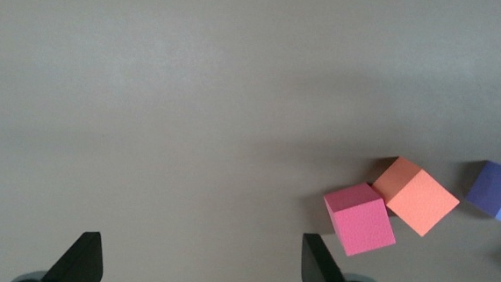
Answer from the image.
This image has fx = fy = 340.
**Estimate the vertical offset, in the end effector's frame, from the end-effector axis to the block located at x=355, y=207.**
6.0 centimetres down

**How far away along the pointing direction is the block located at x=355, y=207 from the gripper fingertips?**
24.0 centimetres

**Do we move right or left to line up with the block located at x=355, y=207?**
Right

